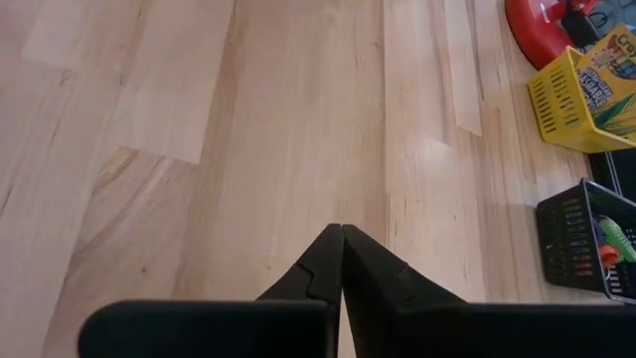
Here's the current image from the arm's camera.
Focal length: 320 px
Q: What depth would a depth sensor at the camera report for the spot at pixel (197,58)?
A: 204 mm
Q: Of the spot at pixel (62,321) and the spot at pixel (248,33), is the latter farther from the camera? Reply YES or NO.
A: YES
Q: What distance separates the spot at pixel (214,147) from the camera?
A: 193 mm
